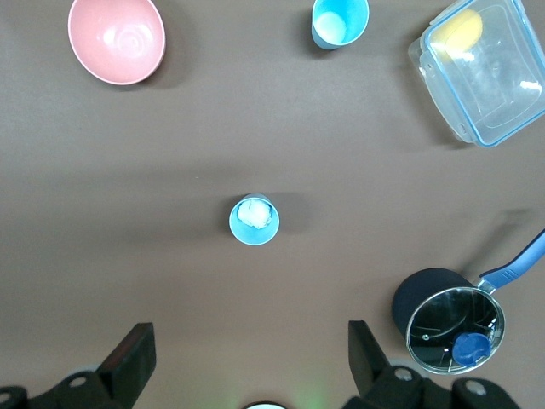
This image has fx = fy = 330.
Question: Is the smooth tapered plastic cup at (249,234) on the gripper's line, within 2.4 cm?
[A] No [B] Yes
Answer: A

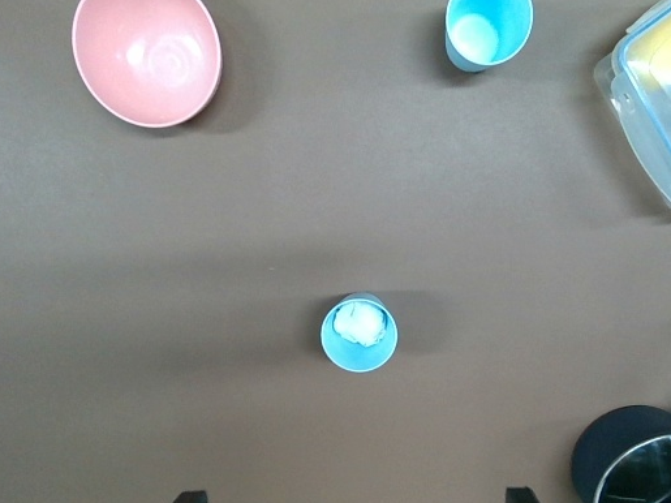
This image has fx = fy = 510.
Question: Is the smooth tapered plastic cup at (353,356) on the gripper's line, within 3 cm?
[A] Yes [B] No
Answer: B

